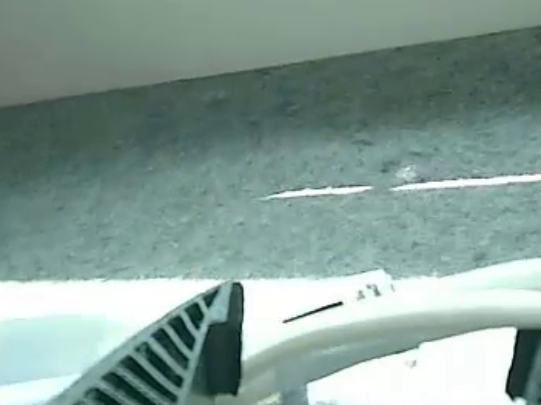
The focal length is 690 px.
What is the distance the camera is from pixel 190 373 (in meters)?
0.107

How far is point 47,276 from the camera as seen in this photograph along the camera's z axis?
1.431 ft

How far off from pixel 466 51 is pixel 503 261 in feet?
0.654

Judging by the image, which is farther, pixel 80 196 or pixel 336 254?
pixel 80 196

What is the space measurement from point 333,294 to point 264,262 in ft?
0.165

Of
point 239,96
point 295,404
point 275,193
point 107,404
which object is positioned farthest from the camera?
point 239,96

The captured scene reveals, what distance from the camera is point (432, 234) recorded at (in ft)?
1.137

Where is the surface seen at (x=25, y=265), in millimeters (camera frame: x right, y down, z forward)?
(-156, 40, 454)

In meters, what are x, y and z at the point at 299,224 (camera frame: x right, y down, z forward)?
(0.016, 0.012, 0.389)

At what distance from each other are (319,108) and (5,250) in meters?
0.232

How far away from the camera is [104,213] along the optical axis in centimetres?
47.0

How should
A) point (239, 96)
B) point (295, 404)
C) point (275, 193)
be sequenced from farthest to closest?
1. point (239, 96)
2. point (275, 193)
3. point (295, 404)

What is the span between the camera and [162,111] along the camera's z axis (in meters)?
0.557

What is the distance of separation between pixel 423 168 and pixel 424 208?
34 mm

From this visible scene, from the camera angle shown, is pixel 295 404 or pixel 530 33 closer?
pixel 295 404

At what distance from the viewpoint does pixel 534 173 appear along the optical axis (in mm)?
354

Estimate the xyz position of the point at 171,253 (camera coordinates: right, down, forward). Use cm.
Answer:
(-5.8, 3.0, 41.0)

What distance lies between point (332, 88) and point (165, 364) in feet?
1.318

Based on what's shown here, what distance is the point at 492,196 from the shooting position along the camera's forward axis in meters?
0.352

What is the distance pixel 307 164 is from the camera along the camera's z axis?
16.96 inches

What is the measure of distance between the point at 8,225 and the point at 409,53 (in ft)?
1.017

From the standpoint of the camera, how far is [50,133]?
60.1 cm

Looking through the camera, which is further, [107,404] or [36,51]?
[36,51]
